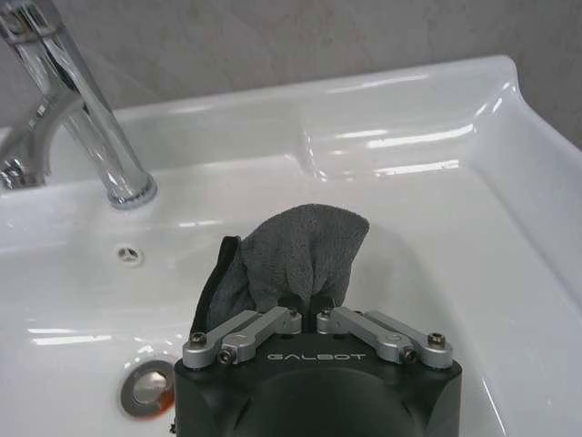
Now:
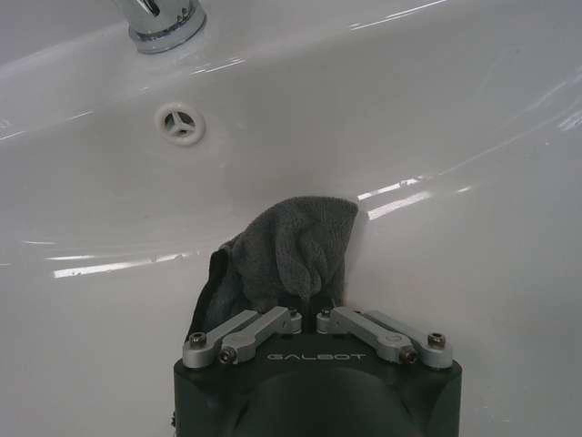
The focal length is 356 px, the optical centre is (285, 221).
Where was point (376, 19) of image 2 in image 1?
[244, 216]
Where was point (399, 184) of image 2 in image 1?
hidden
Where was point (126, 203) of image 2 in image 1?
[85, 294]
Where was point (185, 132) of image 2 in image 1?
[131, 259]
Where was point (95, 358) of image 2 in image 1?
[37, 405]
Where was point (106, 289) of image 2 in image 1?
[57, 352]
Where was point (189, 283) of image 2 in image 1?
[118, 353]
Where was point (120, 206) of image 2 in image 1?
[80, 296]
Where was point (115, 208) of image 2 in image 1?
[76, 297]
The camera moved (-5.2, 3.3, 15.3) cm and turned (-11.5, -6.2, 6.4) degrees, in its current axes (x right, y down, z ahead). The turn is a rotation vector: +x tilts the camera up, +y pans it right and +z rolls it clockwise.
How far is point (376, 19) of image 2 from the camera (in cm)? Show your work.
Same point in image 1: (244, 216)
Lens distortion: small
With the camera's turn undone = (244, 216) rotated by (11.5, 6.2, -6.4) degrees = (278, 146)
Disparity in y = 146 − 19 = 127 px
Pixels from centre = 146 − 221 = -75 px
Depth = (focal length × move down − pixels from centre × move ahead) ÷ disparity = (356 × 3.3 − (-75) × 15.3) ÷ 127 = (1174.8 − (-1147.5)) ÷ 127 = 2322.3 ÷ 127 = 18.3 cm
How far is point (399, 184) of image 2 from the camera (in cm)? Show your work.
Same point in image 1: hidden, so can't triangulate
Depth by eye ≈ 21.7 cm
